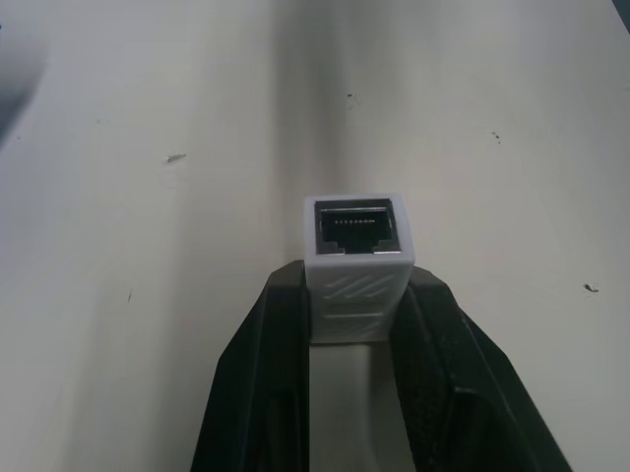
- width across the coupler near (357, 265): 2.0 cm
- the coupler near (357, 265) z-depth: 7.3 cm
